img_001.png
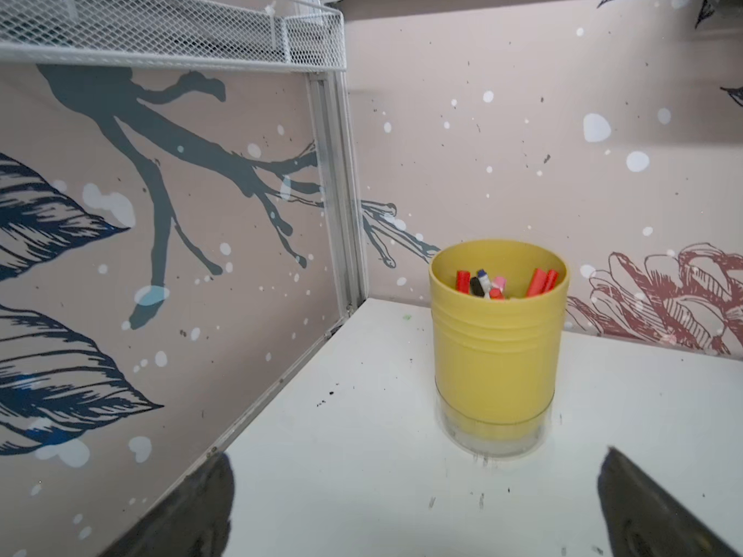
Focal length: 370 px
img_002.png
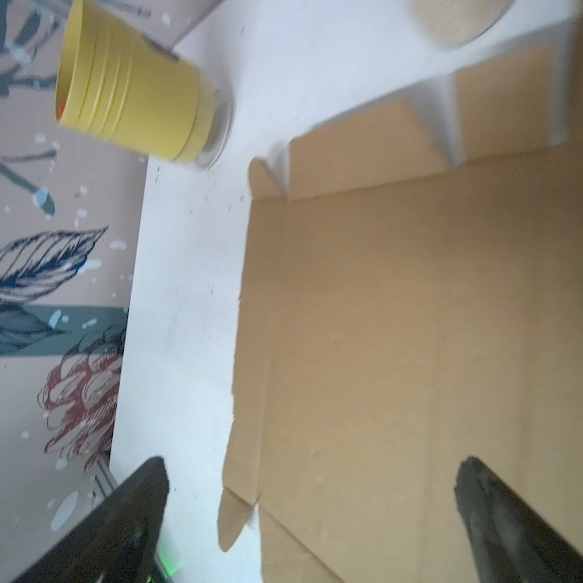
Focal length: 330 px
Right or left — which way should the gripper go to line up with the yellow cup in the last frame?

left

